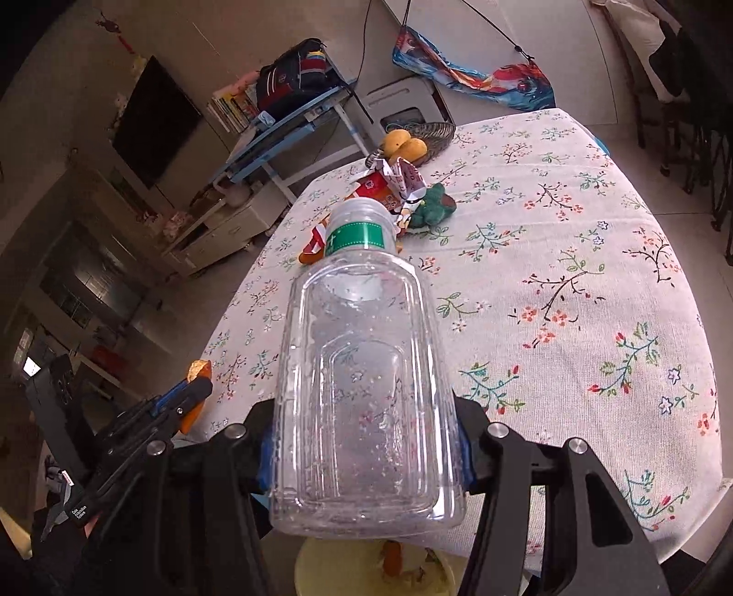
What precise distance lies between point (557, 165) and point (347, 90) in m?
1.09

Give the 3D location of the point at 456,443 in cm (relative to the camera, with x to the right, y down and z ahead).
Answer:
(2.7, 4.0, 7.4)

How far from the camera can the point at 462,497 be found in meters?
0.06

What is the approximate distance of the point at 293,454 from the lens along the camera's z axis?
72 millimetres

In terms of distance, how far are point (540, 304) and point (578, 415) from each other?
73 mm

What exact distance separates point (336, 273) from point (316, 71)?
45.23 inches

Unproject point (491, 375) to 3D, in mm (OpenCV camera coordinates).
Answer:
(69, 37, 141)

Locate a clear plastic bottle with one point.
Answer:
(362, 367)

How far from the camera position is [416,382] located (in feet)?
0.27

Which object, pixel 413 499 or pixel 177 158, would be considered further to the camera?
pixel 177 158

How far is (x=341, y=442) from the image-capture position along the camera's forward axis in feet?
0.24

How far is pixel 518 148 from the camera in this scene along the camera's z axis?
0.26 m

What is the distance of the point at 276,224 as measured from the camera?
5.523 ft

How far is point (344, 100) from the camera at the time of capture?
103.4cm

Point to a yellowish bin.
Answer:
[321, 569]

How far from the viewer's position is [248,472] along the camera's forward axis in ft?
0.21

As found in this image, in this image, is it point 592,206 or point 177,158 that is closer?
point 592,206

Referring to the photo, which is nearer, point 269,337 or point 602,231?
point 602,231
